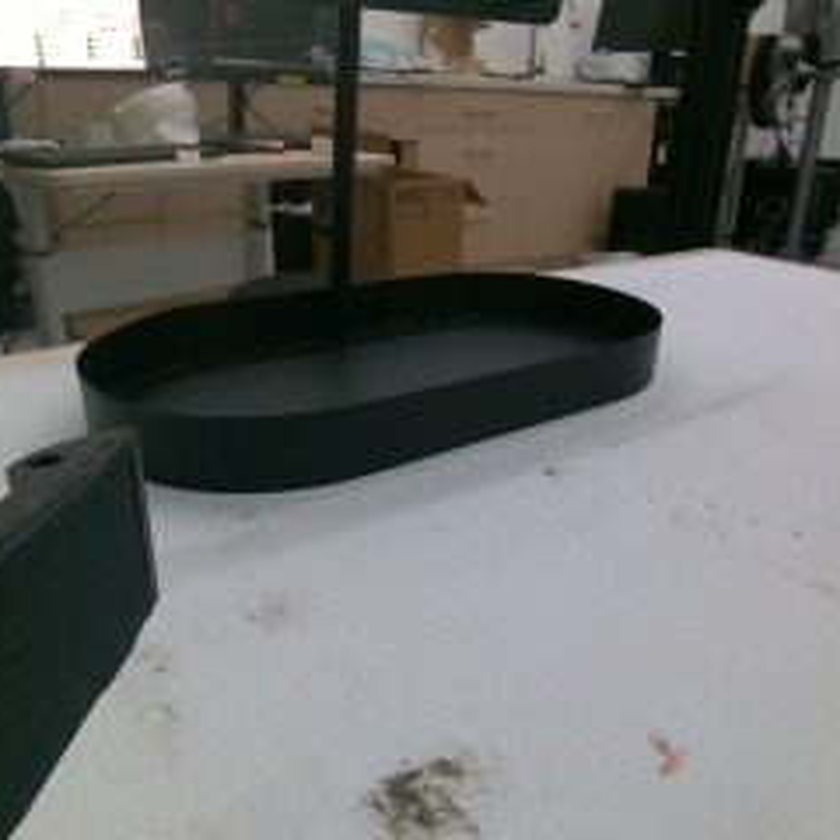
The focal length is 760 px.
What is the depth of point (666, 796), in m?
0.160
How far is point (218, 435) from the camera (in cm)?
26.3
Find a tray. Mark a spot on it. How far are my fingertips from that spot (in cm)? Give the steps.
Where the fingertips would meet: pixel (502, 470), depth ≈ 11.4 cm
Tray: pixel (372, 376), depth ≈ 38.6 cm
Forward = object depth − fingertip depth = 38.6 − 11.4 = 27.2 cm
Right of the fingertips ≈ -4.3 cm
Down from the fingertips ≈ -3.0 cm
Straight-line distance = √(forward² + right² + down²) = √(27.2² + (-4.3)² + (-3.0)²) = 27.7 cm
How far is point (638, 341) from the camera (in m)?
0.361
